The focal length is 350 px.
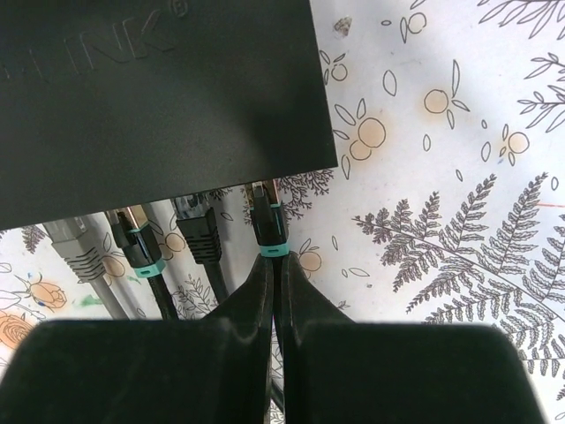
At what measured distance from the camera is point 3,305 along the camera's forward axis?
18.4 cm

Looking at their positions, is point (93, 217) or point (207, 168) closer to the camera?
point (207, 168)

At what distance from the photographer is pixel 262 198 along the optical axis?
4.96 inches

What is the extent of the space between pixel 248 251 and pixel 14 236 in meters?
0.114

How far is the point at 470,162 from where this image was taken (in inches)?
5.04

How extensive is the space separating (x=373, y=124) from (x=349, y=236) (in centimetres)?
4.6

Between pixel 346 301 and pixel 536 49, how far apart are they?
0.117 m

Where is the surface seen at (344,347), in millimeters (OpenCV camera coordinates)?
(6, 12, 32)

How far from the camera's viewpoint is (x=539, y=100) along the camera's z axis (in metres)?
0.117

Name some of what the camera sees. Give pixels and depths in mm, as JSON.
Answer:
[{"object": "switch", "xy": [159, 97], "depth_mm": 107}, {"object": "plug", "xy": [267, 225], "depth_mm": 130}]

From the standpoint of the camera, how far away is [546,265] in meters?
0.141

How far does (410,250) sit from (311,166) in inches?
2.51

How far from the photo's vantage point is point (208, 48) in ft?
0.331

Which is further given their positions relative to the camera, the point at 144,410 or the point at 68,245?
the point at 68,245

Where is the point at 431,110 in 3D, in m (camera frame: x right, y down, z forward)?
(0.053, -0.037, 0.122)

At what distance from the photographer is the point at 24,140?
11.6 centimetres

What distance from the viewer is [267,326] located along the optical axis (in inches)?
2.97

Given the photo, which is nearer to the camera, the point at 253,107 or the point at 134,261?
the point at 253,107
